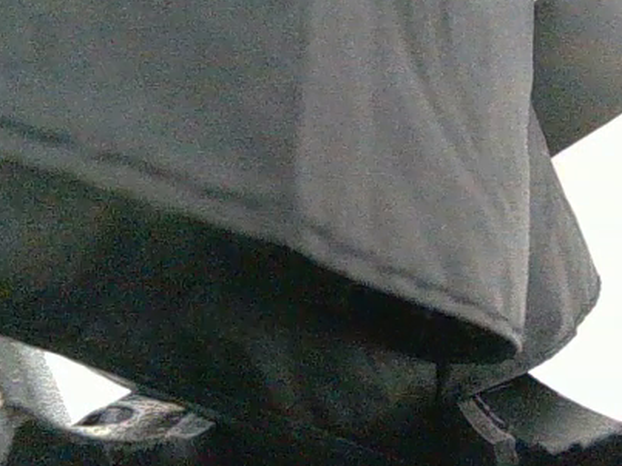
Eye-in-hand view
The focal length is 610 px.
The range from the camera to the spot at pixel [408, 355] is 0.092 m.
Of the spot at pixel [571, 384] and the spot at pixel [264, 161], nearest the camera position is the spot at pixel [264, 161].
Going straight from the spot at pixel [264, 161] to the spot at pixel [408, 355] covers 0.041 m.
The spot at pixel [294, 383] sits 0.084 m from the camera.
From the viewpoint, the spot at pixel [508, 275] is farther than the spot at pixel [8, 324] by approximately 0.022 m.
Looking through the camera, the spot at pixel [138, 425] is about 0.075 m away.
Measured in 3D, the distance from the spot at pixel [294, 383] to the spot at pixel [508, 275] is 0.038 m.
